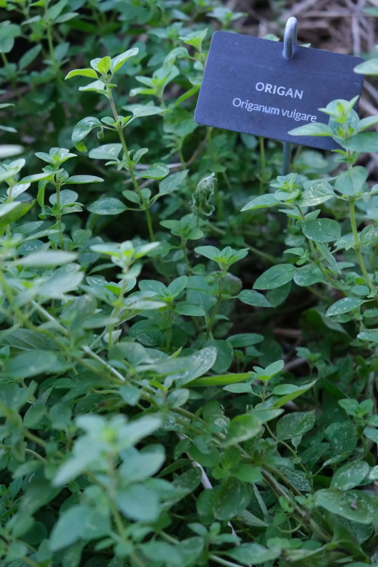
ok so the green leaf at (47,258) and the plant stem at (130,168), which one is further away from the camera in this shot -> I think the plant stem.
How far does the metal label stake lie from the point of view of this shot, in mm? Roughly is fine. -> Approximately 451 mm.
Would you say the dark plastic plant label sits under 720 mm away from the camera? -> Yes.
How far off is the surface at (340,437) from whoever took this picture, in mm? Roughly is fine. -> It's about 420 mm away.
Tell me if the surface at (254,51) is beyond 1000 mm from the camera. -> No.
